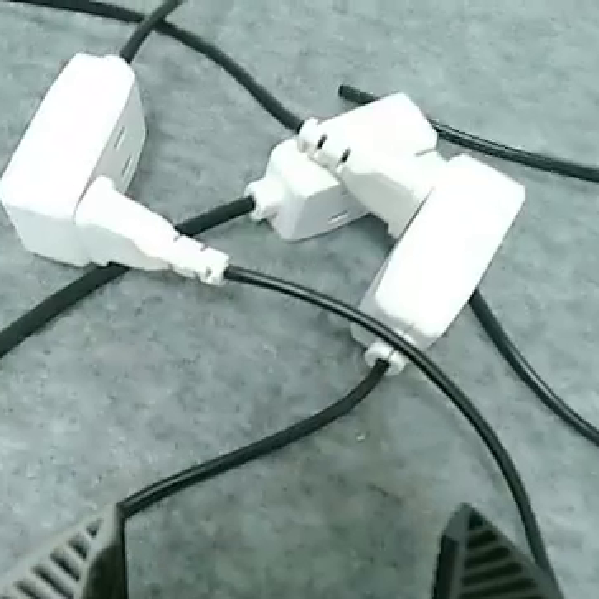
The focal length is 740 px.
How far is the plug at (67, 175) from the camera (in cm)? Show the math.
Actual size ≈ 5.4 cm
Endpoints: (30, 249), (125, 63)
Size in pixels = √((125 - 30)² + (249 - 63)²) = 209 px
Distance from the camera = focal length · actual size / size in pixels = 740 · 5.4 / 209 = 19.1 cm
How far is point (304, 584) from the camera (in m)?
0.175
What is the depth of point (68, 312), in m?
0.201
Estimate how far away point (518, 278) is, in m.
0.236
